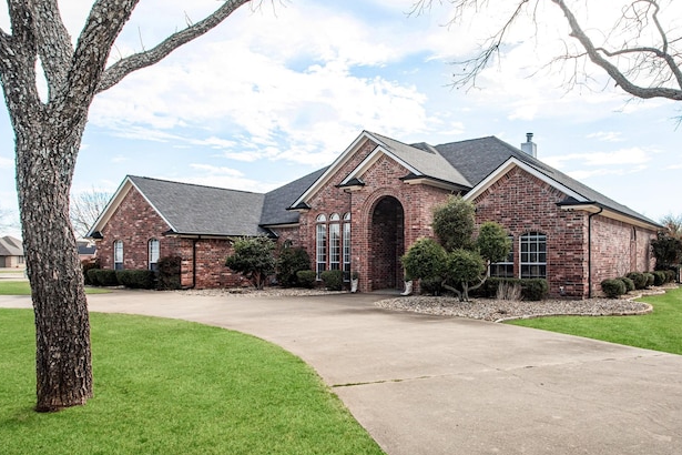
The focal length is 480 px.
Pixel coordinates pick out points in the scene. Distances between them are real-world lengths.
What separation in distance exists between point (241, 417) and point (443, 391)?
2616 millimetres

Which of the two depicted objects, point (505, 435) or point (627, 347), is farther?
point (627, 347)

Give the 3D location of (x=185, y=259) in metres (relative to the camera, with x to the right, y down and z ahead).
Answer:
(-7.35, 1.50, 22.52)

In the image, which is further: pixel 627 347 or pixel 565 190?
pixel 565 190

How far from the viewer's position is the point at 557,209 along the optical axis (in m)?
16.2

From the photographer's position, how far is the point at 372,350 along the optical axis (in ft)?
28.4

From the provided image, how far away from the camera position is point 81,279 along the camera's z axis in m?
5.49

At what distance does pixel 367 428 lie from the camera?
4.86m

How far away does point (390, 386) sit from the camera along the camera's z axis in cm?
636

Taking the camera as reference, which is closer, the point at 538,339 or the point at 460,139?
the point at 538,339

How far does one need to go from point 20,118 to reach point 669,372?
9358mm

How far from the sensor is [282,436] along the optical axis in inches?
181

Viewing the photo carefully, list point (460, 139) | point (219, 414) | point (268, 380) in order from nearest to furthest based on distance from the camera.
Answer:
point (219, 414) < point (268, 380) < point (460, 139)

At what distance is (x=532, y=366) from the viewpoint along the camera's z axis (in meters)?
7.48

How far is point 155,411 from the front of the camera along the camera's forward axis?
5.31 meters

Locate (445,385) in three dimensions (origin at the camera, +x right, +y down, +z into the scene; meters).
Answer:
(1.40, 2.12, 6.41)

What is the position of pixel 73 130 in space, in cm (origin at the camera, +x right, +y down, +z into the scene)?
(-301, -109, 536)

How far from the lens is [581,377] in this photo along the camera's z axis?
22.5 feet

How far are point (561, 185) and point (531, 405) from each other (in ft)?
39.8

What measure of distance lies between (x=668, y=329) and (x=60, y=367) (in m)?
12.3

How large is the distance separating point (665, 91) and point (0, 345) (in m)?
11.7

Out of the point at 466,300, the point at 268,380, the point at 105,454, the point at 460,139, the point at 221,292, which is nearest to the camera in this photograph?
the point at 105,454

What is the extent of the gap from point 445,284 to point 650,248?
17.8m
